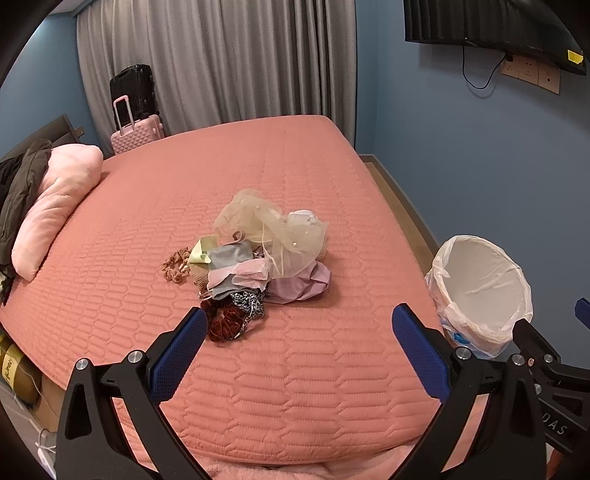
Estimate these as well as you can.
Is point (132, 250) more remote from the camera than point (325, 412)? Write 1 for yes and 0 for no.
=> 1
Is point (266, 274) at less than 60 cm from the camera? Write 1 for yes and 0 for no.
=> 1
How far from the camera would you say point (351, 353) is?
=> 26.8 cm
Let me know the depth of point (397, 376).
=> 23.9 cm
